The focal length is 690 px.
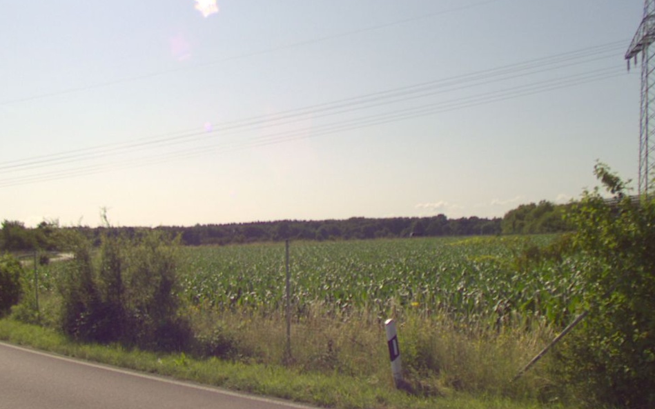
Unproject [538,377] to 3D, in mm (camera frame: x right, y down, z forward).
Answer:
(2395, 1946, 8093)

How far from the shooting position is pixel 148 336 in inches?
495

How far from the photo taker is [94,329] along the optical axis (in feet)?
44.6

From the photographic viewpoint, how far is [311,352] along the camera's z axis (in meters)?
10.9

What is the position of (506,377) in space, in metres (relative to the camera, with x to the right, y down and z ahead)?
(2.08, 1.99, 8.26)

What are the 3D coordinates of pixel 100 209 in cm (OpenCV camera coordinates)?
(-482, 9, 1416)

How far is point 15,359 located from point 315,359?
544cm

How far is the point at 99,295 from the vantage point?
45.2ft

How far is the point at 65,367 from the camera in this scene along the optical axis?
34.8 feet

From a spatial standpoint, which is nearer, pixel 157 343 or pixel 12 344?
pixel 157 343

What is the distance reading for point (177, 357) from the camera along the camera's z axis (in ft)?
36.6

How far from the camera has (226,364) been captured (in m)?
10.7

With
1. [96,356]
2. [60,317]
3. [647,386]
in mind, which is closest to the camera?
[647,386]

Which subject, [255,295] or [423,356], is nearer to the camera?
[423,356]

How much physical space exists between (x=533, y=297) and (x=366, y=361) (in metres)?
4.57

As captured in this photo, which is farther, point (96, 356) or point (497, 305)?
point (497, 305)

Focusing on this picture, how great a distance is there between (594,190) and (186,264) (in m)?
7.99

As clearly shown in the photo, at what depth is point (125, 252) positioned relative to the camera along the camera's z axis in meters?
13.5

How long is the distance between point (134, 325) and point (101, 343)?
97 centimetres

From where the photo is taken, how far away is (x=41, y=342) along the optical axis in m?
13.1

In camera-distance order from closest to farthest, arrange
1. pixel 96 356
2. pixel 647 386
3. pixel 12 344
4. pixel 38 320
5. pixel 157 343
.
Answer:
pixel 647 386 → pixel 96 356 → pixel 157 343 → pixel 12 344 → pixel 38 320

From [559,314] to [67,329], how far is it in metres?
10.2

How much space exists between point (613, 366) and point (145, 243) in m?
9.13
